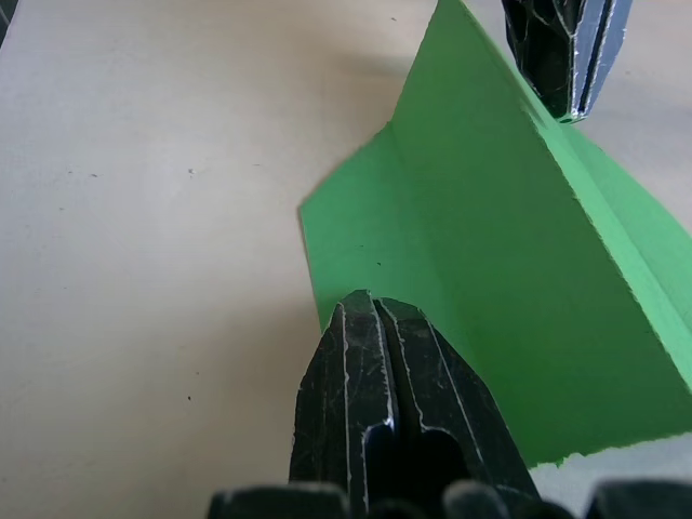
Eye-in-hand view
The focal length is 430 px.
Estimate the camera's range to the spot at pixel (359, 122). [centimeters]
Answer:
14.6 centimeters.
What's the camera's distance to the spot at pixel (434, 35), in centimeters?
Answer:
Roughly 12.8 centimeters.
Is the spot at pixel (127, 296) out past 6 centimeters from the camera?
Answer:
yes
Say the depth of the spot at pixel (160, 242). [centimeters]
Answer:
The camera is 11.1 centimeters from the spot at pixel (160, 242).
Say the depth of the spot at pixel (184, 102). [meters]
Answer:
Somewhere near 0.137 meters.
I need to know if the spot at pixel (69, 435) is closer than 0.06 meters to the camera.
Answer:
no
